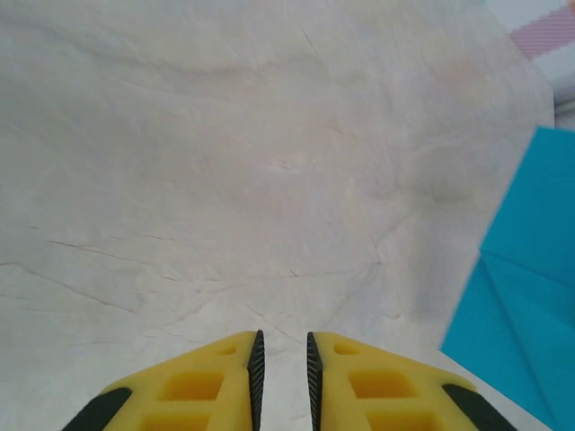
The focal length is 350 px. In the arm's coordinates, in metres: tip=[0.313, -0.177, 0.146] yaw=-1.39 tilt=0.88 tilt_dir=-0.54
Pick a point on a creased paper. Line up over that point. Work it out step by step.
Creased paper: at (526, 287)
Going straight down, the gripper lands at: (137, 312)
Gap right in the picture ≈ 0.238 m
Gap up in the picture ≈ 0.008 m
Picture right, in the arm's axes = (cos(yaw), sin(yaw)) = (cos(-1.39), sin(-1.39)) = (0.180, -0.984)
Picture up, in the arm's axes = (-sin(yaw), cos(yaw)) = (0.984, 0.180)
Move = gap right * picture right + gap up * picture up = 0.238 * (0.180, -0.984) + 0.008 * (0.984, 0.180) = (0.051, -0.233) m
Goal = tip + move = (0.313, -0.177) + (0.051, -0.233) = (0.364, -0.410) m
Distance to move = sqrt(0.051^2 + (-0.233)^2) = 0.239 m
Lined up to begin with (within 0.02 m)? 0.239 >= 0.02, so no
